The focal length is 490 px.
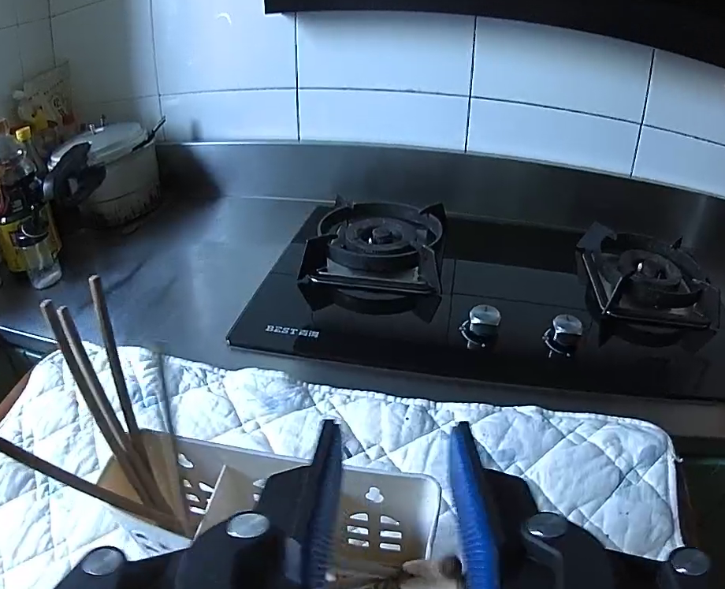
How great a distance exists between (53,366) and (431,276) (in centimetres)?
52.1

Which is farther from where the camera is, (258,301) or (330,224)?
(330,224)

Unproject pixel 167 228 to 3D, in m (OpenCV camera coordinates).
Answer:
(-0.376, -0.129, 0.878)

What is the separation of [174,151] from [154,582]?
3.395ft

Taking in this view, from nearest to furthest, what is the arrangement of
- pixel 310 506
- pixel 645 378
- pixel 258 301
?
pixel 310 506, pixel 645 378, pixel 258 301

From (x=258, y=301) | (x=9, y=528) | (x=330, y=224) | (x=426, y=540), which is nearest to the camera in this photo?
(x=426, y=540)

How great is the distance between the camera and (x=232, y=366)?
0.566m

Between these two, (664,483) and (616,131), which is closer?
(664,483)

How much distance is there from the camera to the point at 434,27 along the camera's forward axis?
75.6 centimetres

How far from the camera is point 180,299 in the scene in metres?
0.681

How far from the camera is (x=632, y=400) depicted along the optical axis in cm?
50.0

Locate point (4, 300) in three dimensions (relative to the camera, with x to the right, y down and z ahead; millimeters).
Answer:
(-637, 4, 691)

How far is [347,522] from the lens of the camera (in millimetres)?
270

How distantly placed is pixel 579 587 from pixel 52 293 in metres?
0.857

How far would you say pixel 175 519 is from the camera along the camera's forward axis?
0.911 feet

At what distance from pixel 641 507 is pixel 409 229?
51.6 cm

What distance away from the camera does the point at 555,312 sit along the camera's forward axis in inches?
25.42

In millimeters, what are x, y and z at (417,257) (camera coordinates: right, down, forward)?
(77, -53, 687)

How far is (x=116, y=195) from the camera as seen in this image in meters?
0.848

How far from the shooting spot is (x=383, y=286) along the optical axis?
0.674 metres

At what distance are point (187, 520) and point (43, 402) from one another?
314mm

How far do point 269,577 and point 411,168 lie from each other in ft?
2.865

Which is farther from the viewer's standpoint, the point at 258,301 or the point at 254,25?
the point at 254,25
